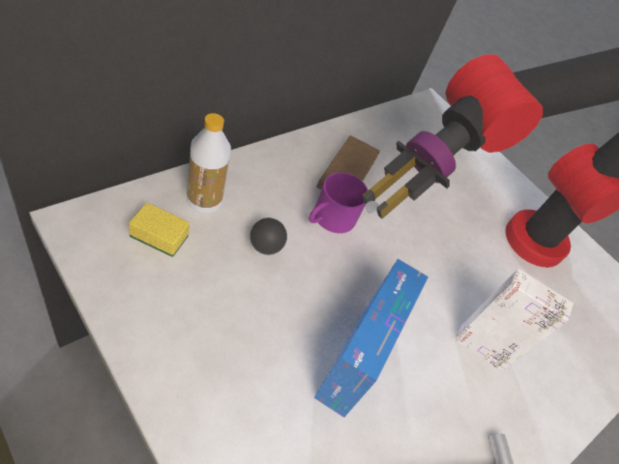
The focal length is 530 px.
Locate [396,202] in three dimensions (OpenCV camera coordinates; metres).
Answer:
(0.128, -0.043, 0.776)

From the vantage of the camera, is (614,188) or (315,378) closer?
(315,378)

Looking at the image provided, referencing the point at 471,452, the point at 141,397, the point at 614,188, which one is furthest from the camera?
the point at 614,188

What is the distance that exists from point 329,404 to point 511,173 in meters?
0.768

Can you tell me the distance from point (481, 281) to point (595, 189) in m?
0.263

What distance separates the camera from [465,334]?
0.916m

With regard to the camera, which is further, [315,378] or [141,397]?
[315,378]

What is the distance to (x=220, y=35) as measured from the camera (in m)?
0.921

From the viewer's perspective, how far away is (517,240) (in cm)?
109.1

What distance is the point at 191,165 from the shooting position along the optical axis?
90.6 centimetres

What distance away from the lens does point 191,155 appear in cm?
88.6

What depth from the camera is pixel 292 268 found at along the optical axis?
3.121ft

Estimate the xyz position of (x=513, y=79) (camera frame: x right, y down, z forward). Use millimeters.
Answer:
(303, -227, 783)

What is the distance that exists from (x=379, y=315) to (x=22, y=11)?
2.078 feet

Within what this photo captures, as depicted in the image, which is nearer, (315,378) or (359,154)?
(315,378)

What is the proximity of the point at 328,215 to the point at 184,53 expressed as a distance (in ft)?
1.256

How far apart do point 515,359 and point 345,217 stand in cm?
38.1

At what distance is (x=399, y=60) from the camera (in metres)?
1.322

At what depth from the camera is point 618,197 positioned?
0.950 meters

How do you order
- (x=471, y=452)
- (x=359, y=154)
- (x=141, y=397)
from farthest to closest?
(x=359, y=154)
(x=471, y=452)
(x=141, y=397)

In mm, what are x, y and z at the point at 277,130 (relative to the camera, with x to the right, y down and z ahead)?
(-76, -239, 1235)

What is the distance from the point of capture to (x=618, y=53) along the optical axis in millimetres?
783

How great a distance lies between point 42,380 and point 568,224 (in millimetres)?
1286
